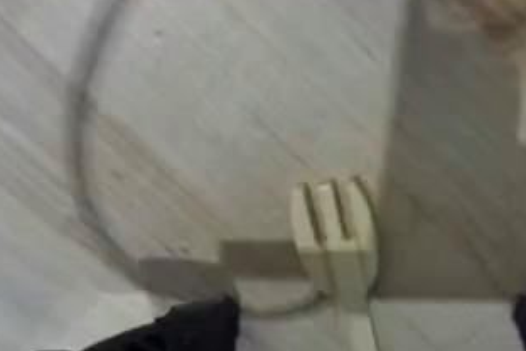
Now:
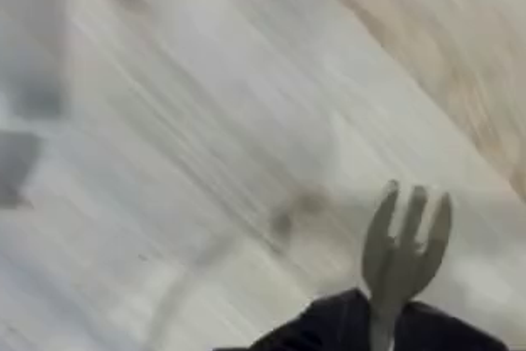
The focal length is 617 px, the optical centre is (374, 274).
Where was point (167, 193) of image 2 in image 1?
[94, 302]
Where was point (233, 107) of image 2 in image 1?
[190, 171]
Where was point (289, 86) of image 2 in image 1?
[298, 136]
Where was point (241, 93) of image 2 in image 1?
[204, 147]
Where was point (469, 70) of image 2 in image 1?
out of view
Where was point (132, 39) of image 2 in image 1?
out of view
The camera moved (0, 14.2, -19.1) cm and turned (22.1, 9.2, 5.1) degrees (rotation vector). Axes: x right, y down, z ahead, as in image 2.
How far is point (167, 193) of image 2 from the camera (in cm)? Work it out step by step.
In image 1: (94, 302)
Lens distortion: small
Without the rotation = (94, 302) rotated by (-22.1, -9.2, -5.1) degrees = (-63, 612)
Shift in y = 612 − 193 = 419 px
Pixels from centre = 612 − 274 = 338 px
Depth = (focal length × move down − pixels from centre × move ahead) / shift = (617 × 14.2 − 338 × (-19.1)) / 419 = (8761.4 − (-6455.8)) / 419 = 15217.2 / 419 = 36.3 cm
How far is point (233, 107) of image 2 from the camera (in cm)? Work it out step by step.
In image 1: (190, 171)
Lens distortion: small
Without the rotation = (190, 171) rotated by (-22.1, -9.2, -5.1) degrees = (72, 437)
Shift in y = 437 − 107 = 330 px
Pixels from centre = 437 − 274 = 163 px
Depth = (focal length × move down − pixels from centre × move ahead) / shift = (617 × 14.2 − 163 × (-19.1)) / 330 = (8761.4 − (-3113.3)) / 330 = 11874.7 / 330 = 36.0 cm
